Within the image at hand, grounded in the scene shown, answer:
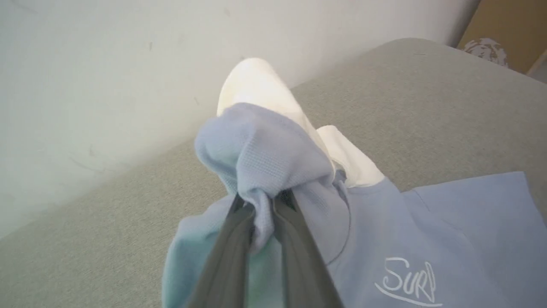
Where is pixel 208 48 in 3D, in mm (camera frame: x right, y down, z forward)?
(-117, -191, 391)

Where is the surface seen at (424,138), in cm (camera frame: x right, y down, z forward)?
(21.5, -1.6, 28.9)

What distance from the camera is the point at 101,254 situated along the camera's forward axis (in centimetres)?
23.9

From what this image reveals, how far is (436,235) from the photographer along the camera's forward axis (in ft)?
0.65

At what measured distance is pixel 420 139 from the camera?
28.9 centimetres

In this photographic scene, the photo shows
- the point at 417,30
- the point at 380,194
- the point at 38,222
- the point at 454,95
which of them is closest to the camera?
the point at 380,194

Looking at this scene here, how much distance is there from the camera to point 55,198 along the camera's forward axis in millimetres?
439

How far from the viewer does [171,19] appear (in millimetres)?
333

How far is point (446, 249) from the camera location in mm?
190

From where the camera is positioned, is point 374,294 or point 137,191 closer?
point 374,294

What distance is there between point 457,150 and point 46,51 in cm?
59.1

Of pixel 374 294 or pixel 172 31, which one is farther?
pixel 172 31

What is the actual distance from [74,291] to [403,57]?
680 millimetres

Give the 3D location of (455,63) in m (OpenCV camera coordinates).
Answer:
(0.393, -0.184, 0.429)

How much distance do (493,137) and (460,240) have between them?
189 mm

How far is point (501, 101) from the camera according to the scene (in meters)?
0.33

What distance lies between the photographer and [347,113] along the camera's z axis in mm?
343

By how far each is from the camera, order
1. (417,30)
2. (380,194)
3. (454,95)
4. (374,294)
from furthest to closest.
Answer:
1. (417,30)
2. (454,95)
3. (380,194)
4. (374,294)

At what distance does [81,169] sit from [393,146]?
58.6 cm

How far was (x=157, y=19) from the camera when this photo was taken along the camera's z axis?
0.32m

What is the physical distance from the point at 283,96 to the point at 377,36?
1.954 feet

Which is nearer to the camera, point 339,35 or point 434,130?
point 434,130

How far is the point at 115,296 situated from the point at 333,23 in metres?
0.60
